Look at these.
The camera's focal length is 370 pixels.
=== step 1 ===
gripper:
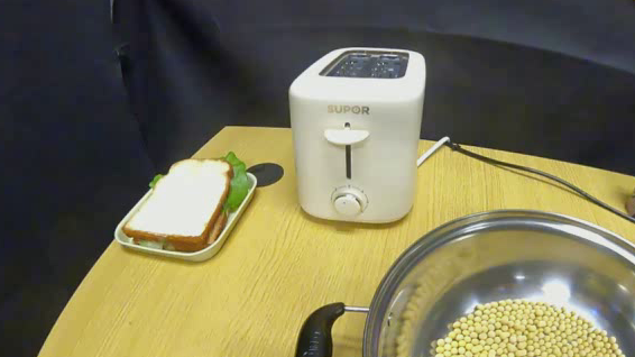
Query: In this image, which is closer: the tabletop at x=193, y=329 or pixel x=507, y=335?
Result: pixel x=507, y=335
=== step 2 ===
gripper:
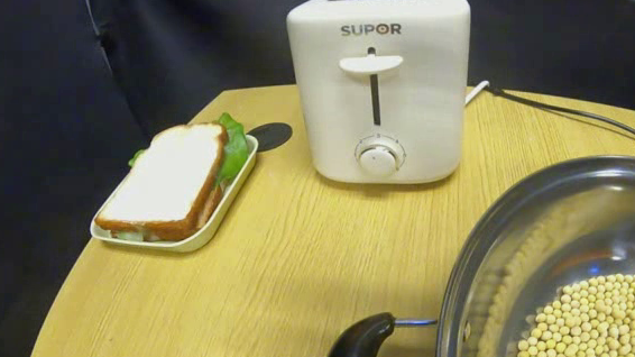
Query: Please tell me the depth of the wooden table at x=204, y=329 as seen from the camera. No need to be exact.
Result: 8 in
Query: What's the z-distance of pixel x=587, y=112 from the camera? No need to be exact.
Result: 14 in
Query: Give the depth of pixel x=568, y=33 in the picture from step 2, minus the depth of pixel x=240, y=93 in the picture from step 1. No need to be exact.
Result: -10 in
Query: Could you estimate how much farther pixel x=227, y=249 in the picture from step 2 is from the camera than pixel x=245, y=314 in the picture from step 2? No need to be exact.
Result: 2 in
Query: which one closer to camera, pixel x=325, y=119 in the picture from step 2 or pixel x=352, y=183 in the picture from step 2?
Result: pixel x=325, y=119 in the picture from step 2
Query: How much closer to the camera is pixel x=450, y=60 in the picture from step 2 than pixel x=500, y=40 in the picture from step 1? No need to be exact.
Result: 12 in
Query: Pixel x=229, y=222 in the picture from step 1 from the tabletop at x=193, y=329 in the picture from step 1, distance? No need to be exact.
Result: 6 in
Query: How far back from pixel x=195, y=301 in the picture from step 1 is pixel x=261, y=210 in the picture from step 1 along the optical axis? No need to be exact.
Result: 4 in
